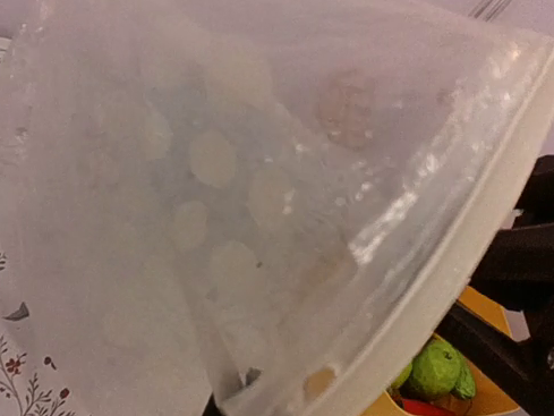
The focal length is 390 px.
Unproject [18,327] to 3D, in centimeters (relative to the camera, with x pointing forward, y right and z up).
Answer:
(25.9, -21.0, -10.2)

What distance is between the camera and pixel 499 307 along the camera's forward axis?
0.490 meters

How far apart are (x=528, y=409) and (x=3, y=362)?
13.04 inches

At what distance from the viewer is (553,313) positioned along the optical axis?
98 millimetres

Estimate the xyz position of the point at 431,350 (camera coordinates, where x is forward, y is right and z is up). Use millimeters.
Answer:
(436, 194, -178)

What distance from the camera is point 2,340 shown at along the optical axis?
24.3 cm

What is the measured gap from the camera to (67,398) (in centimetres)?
25.1

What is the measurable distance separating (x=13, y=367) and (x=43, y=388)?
30 mm

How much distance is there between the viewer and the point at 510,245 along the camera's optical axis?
0.096 metres

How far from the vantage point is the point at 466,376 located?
44.3cm

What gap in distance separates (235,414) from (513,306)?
0.131 meters

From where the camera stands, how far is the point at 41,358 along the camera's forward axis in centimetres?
25.7

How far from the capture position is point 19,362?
243mm

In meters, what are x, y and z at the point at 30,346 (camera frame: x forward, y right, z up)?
(0.256, -0.198, -0.116)

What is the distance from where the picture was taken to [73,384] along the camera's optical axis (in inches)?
10.00
